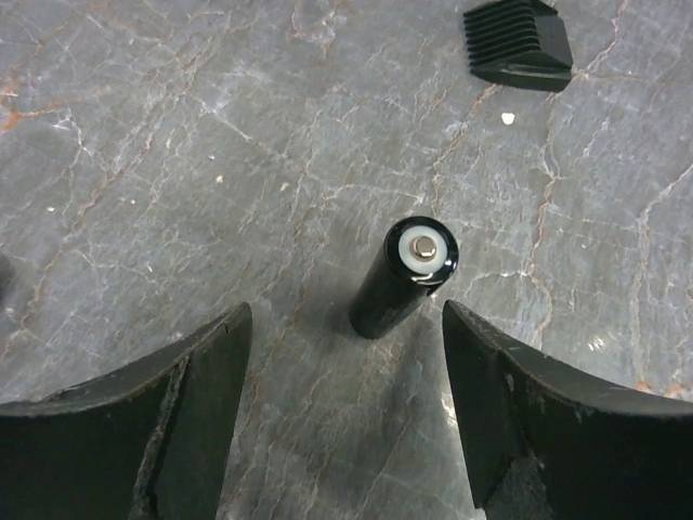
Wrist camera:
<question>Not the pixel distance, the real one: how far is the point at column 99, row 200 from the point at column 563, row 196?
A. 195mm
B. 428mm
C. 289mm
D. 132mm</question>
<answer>A</answer>
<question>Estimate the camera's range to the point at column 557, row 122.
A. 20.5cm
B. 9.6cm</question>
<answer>A</answer>
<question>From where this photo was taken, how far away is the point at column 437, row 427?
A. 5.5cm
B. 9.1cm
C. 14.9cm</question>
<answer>C</answer>
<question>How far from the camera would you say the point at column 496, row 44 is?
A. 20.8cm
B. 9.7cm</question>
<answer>A</answer>
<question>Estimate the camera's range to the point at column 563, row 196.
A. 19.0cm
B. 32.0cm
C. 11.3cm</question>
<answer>A</answer>
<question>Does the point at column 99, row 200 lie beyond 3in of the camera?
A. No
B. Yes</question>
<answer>B</answer>
